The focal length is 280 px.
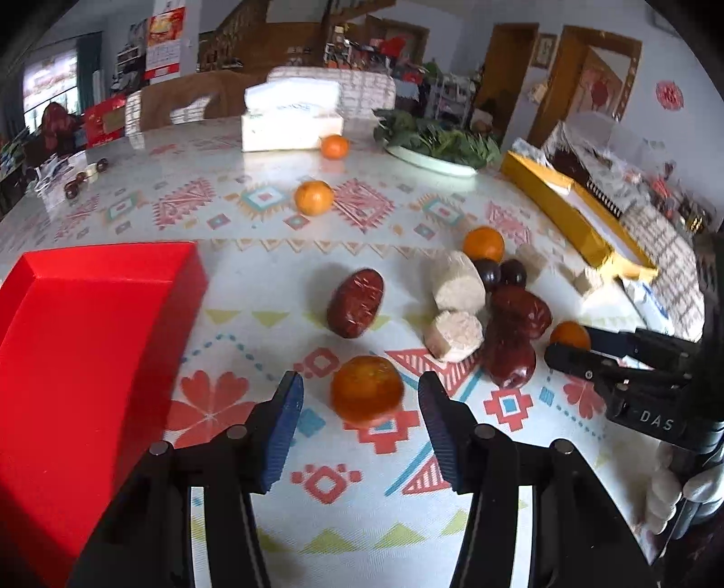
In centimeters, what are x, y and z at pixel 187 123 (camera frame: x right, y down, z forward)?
(-41.6, -43.3, 46.1)

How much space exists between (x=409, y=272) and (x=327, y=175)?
0.172 meters

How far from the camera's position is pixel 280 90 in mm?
291

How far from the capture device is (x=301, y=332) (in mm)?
155

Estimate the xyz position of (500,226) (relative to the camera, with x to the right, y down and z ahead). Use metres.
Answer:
(0.162, -0.092, 0.286)

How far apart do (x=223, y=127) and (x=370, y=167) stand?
34.5 cm

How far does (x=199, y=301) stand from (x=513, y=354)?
0.185 m

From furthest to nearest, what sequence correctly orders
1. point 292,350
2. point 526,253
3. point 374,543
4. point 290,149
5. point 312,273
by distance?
point 290,149, point 526,253, point 312,273, point 292,350, point 374,543

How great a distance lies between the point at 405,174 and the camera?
0.333 meters

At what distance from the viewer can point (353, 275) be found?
155 mm

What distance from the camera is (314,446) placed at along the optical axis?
4.53 inches

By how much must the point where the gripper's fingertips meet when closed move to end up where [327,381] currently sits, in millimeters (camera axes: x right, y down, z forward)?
(-17, 5, 8)

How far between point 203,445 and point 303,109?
398mm

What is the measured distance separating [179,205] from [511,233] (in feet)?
1.186

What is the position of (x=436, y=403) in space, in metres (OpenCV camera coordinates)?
(0.027, 0.035, 0.092)

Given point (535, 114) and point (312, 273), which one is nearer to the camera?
point (312, 273)

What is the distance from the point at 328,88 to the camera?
30.9cm

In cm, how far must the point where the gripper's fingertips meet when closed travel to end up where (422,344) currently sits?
5.0

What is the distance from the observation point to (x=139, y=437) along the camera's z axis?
0.080 metres

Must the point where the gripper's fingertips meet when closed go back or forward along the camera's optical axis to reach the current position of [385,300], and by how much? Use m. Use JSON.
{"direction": "forward", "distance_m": 0.050}

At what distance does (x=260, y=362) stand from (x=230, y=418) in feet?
0.114

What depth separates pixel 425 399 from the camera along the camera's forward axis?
10.5 centimetres

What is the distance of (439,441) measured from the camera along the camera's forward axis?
8.3cm

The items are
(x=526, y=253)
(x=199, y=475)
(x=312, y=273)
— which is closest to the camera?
(x=199, y=475)

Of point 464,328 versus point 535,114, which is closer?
point 464,328

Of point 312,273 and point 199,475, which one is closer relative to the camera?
point 199,475

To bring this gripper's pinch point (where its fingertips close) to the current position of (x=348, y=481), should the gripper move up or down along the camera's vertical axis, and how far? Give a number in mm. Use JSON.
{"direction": "down", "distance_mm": 44}
